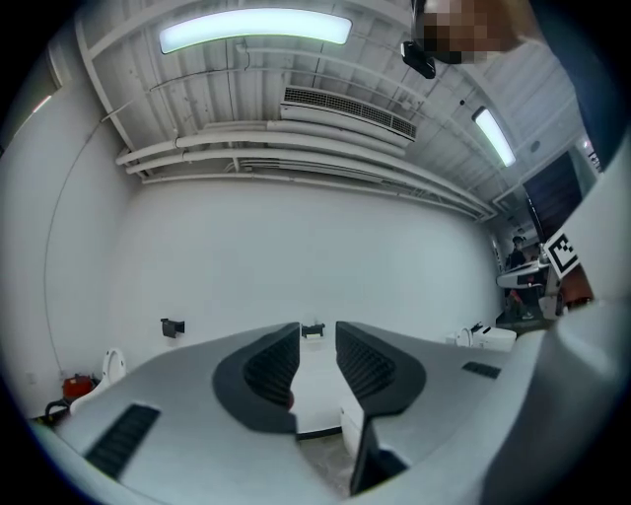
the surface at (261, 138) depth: 96.3 cm
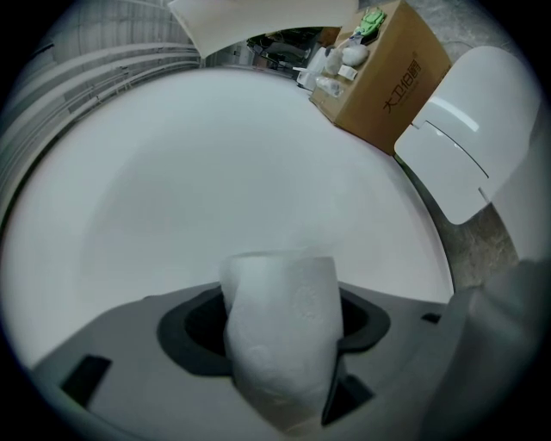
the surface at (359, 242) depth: 22.8 cm
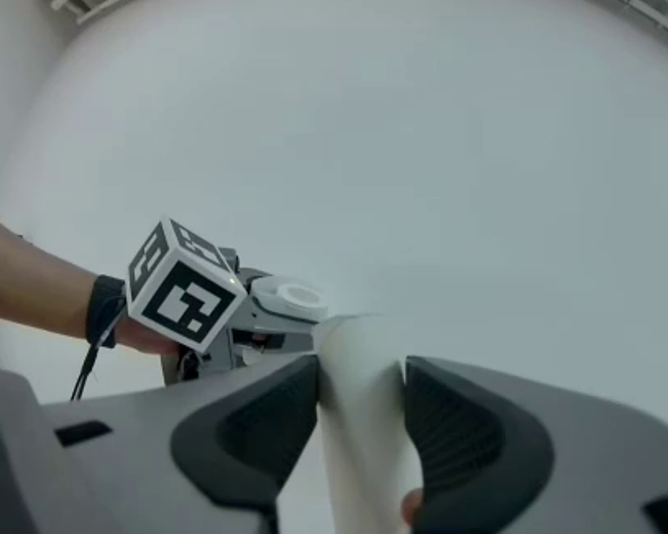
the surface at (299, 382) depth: 10.6 cm
